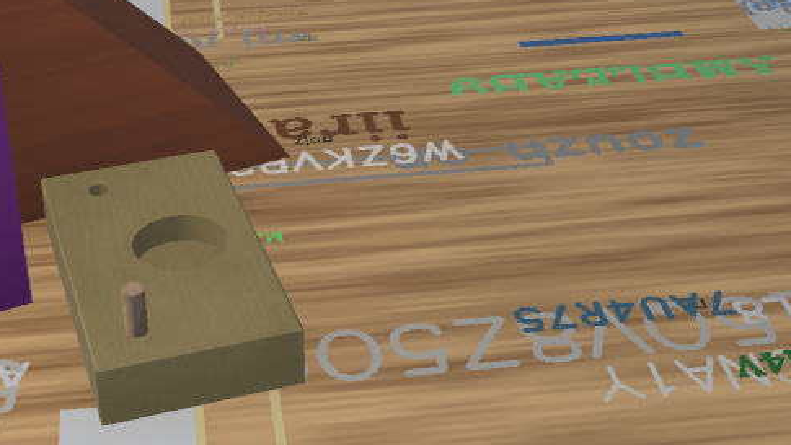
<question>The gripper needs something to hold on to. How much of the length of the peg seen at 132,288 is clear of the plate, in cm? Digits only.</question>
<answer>1</answer>
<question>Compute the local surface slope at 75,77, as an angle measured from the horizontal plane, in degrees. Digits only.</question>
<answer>90</answer>
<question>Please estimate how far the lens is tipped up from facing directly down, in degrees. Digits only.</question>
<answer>56</answer>
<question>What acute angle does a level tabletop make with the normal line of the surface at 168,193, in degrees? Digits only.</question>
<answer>90</answer>
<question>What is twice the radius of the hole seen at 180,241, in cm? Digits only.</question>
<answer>2</answer>
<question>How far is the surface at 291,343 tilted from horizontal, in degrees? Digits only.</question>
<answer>90</answer>
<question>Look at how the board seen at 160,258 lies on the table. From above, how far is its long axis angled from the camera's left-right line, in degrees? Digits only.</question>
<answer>70</answer>
